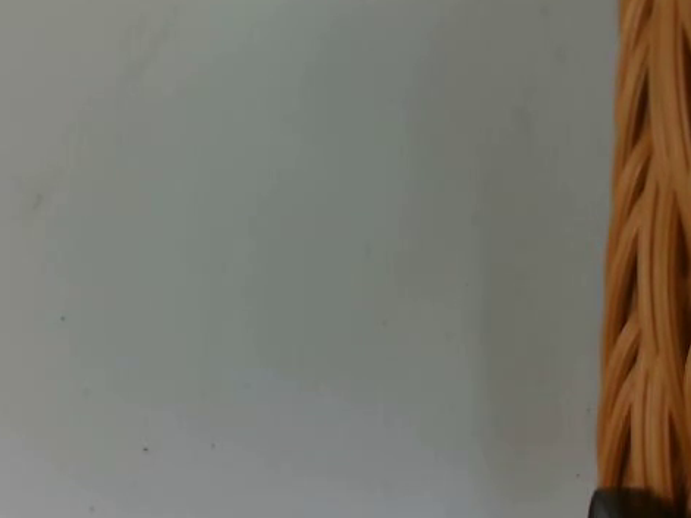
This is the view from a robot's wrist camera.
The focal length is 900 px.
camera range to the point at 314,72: 26.1 centimetres.
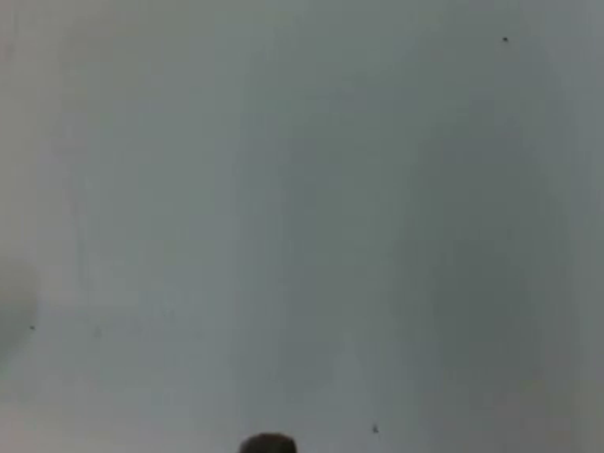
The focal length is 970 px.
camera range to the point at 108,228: 39.6 centimetres.
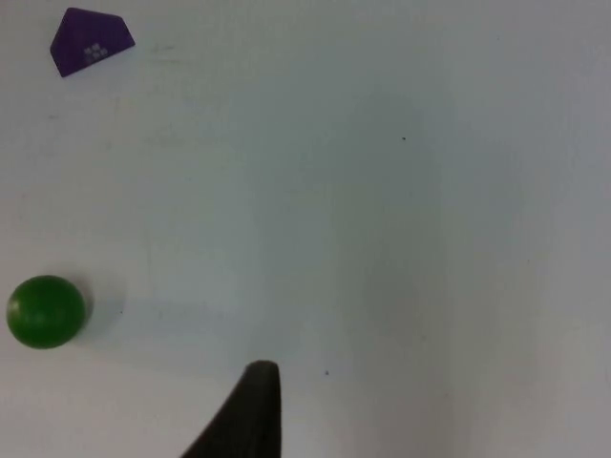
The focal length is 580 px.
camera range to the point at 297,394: 36.3 centimetres.
